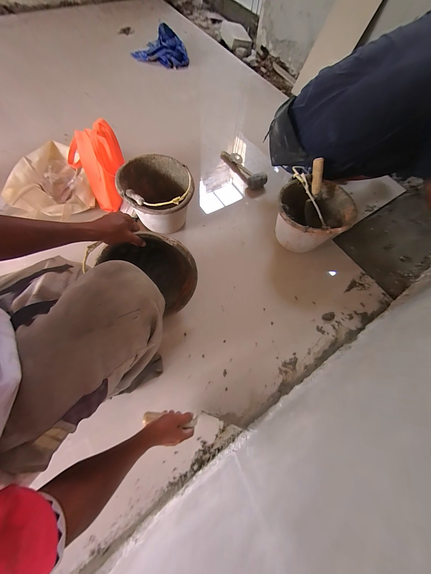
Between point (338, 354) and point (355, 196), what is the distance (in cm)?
86.7

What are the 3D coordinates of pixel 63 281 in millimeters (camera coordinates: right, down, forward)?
(-399, -15, 531)

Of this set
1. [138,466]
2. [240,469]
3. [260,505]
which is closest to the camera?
[260,505]

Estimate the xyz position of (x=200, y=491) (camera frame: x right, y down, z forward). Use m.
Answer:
(-0.034, 0.465, 0.461)

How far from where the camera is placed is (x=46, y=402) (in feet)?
0.894

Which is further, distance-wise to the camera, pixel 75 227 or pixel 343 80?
pixel 343 80

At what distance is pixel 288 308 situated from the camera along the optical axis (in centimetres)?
79.1

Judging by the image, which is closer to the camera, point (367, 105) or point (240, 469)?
point (240, 469)

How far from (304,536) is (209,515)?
0.737 ft

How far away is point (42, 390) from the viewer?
0.889 ft

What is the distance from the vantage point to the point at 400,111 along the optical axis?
55.7 centimetres

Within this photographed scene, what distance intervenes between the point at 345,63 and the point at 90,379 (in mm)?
1043

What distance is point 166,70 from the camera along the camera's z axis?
141.5 cm

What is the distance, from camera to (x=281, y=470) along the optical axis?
1.190ft

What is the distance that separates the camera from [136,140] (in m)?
1.339

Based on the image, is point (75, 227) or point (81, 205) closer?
point (75, 227)

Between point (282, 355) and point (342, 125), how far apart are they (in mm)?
770

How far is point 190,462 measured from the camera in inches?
22.86

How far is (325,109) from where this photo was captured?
26.33 inches

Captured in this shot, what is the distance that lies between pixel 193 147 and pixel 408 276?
132.7cm

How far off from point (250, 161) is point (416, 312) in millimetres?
1027

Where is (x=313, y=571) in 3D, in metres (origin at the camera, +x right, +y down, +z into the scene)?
(0.097, 0.283, 0.202)

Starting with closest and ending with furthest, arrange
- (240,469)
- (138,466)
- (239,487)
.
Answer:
(239,487), (240,469), (138,466)
